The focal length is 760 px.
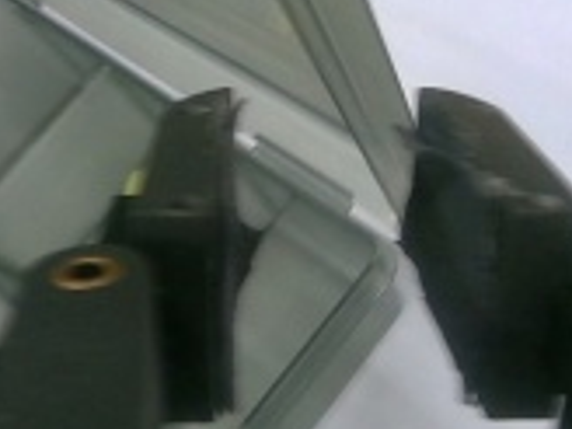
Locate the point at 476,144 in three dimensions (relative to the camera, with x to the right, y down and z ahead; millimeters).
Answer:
(22, -8, 88)

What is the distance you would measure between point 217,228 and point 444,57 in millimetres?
165

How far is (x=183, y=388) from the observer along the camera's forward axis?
0.083 metres

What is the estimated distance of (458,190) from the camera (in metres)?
0.086

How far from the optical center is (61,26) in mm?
239

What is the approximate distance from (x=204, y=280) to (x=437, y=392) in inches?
4.95

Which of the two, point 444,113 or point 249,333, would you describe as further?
point 249,333

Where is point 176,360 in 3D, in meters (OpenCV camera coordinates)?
(-0.012, 0.016, 0.082)

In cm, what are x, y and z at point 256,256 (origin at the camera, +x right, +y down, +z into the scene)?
(-0.9, 1.2, 21.9)

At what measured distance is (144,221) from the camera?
0.262 feet

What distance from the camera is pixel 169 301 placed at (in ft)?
0.266

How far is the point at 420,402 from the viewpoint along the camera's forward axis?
7.56 inches

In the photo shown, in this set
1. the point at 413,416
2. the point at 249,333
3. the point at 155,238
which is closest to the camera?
the point at 155,238

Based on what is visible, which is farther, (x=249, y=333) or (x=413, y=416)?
(x=249, y=333)

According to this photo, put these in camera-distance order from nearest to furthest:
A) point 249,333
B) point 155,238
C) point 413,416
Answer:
point 155,238, point 413,416, point 249,333

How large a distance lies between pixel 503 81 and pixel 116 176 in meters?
0.123

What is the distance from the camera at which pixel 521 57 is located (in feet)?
0.724

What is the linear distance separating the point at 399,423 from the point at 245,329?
4.9 centimetres

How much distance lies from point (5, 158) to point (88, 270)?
0.201 m

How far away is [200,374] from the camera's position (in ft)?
0.271

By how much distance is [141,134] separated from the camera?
0.806 ft

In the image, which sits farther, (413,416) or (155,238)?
(413,416)
